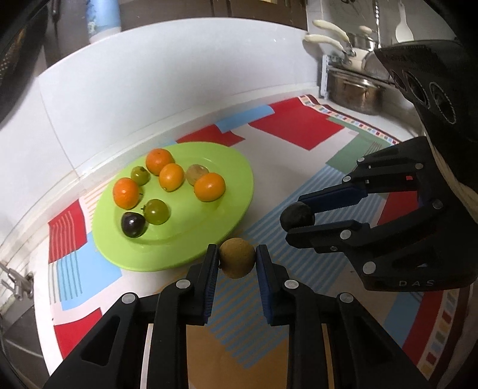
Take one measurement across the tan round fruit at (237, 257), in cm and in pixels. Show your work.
Physical size ≈ 2.8 cm
Opposite edges: (237, 237), (237, 279)
Size in the image = 279 - 237 = 42 px
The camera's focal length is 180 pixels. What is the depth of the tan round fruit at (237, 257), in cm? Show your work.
Distance from the camera = focal length * physical size / size in the image = 180 * 2.8 / 42 = 12.0 cm
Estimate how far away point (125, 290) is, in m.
0.14
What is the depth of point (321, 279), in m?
0.14
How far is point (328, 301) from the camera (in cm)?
6.7
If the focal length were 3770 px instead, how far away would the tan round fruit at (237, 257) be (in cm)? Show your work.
Distance from the camera = focal length * physical size / size in the image = 3770 * 2.8 / 42 = 251.3 cm
